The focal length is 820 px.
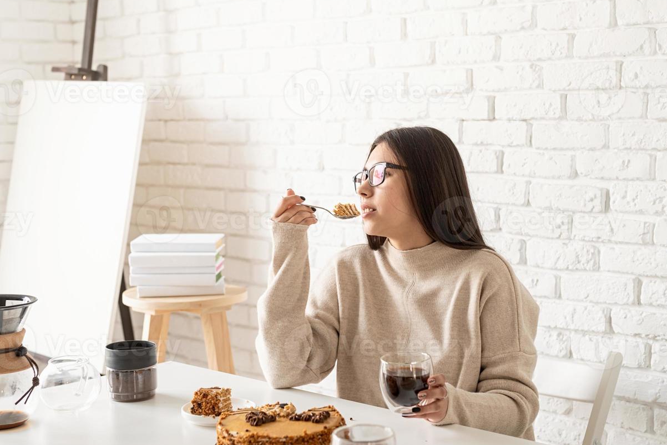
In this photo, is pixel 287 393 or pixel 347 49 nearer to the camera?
pixel 287 393

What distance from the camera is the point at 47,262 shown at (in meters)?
3.27

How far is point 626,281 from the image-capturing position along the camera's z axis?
88.4 inches

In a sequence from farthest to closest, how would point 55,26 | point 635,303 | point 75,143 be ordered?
point 55,26 → point 75,143 → point 635,303

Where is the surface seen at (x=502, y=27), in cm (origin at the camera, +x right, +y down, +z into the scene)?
(51, -58, 245)

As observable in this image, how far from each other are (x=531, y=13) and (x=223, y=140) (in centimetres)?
143

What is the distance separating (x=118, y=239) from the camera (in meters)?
3.00

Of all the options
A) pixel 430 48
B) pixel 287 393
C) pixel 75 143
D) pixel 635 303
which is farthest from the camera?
pixel 75 143

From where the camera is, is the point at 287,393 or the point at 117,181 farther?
the point at 117,181

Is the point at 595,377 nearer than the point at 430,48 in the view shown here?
Yes

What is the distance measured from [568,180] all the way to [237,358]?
1642 mm

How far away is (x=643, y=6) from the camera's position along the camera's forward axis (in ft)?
7.08

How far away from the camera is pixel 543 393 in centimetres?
207

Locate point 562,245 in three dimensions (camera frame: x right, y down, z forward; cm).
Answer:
(67, 7, 237)

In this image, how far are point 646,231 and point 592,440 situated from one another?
0.60 m

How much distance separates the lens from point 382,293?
1.96 m

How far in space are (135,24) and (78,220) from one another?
982 mm

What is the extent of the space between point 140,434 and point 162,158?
2207 mm

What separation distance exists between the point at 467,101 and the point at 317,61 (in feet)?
2.23

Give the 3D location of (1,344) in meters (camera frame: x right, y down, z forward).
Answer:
(-0.64, 0.24, 1.58)

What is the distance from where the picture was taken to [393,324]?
6.30 ft

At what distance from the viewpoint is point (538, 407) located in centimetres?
171

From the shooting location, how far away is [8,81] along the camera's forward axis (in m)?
3.66
